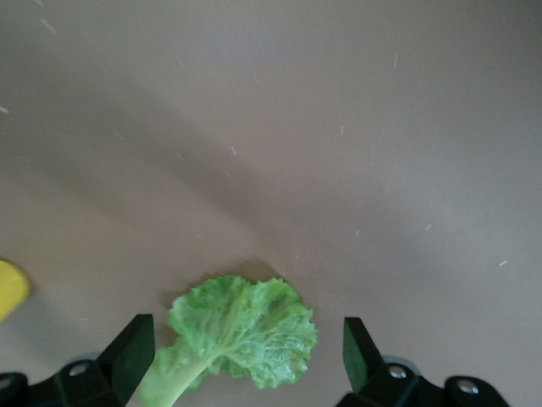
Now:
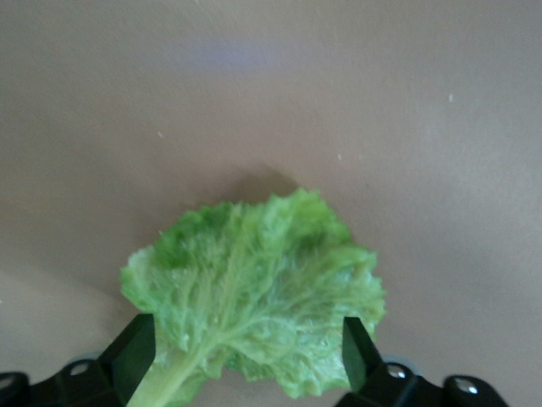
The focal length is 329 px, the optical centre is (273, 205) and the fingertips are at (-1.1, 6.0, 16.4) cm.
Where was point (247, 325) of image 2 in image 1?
[238, 345]
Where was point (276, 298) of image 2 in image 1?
[255, 330]
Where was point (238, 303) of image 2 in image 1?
[234, 333]
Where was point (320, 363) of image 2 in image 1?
[277, 368]
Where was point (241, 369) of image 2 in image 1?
[229, 370]
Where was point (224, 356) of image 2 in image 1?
[220, 362]
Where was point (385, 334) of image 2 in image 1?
[317, 354]
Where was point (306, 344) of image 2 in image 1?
[270, 357]
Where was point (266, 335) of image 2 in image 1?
[248, 351]
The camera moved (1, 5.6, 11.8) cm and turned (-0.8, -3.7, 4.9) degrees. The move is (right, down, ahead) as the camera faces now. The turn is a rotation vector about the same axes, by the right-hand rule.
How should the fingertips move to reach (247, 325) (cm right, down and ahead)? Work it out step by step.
In image 1: (238, 345)
Lens distortion: small
Corrected for the turn = (238, 345) rotated by (0.8, 3.7, -4.9) degrees = (271, 341)
Parallax in x = 271 - 247 = 24 px
Pixels from centre = 271 - 273 = -2 px
Depth = (focal length * move right - pixels from centre * move ahead) / parallax = (329 * 1 - (-2) * 11.8) / 24 = (329 - (-23.6)) / 24 = 352.6 / 24 = 14.7 cm
Right of the camera = (x - centre x) * depth / focal length = (247 - 273) * 14.7 / 329 = -1.2 cm
Down from the camera = (y - centre y) * depth / focal length = (325 - 205) * 14.7 / 329 = 5.4 cm
Offset = (right, down, depth) - fingertips = (-1.2, 5.4, 14.7) - (-1.1, 6.0, 16.4) = (-0.1, -0.6, -1.7) cm
Between the fingers? yes
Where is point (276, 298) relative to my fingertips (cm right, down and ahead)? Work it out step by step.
In image 1: (255, 330)
Lens distortion: small
Corrected for the turn = (255, 330) rotated by (0.8, 3.7, -4.9) degrees = (287, 325)
Parallax in y = 325 - 298 = 27 px
Pixels from centre = 325 - 205 = 120 px
Depth = (focal length * move down - pixels from centre * move ahead) / parallax = (329 * 5.6 - 120 * 11.8) / 27 = (1842.4 - 1416) / 27 = 426.4 / 27 = 15.8 cm
Right of the camera = (x - centre x) * depth / focal length = (276 - 273) * 15.8 / 329 = 0.1 cm
Down from the camera = (y - centre y) * depth / focal length = (298 - 205) * 15.8 / 329 = 4.5 cm
Offset = (right, down, depth) - fingertips = (0.1, 4.5, 15.8) - (-1.1, 6.0, 16.4) = (1.2, -1.5, -0.6) cm
Between the fingers? maybe
